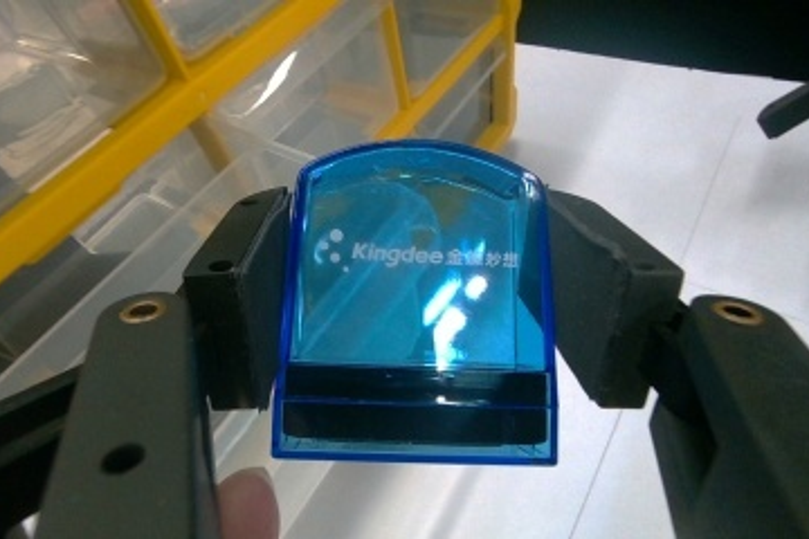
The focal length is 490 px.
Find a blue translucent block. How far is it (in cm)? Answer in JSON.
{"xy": [416, 376], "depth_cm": 9.3}
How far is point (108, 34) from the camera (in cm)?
15.2
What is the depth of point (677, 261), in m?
0.335
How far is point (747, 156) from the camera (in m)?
0.380
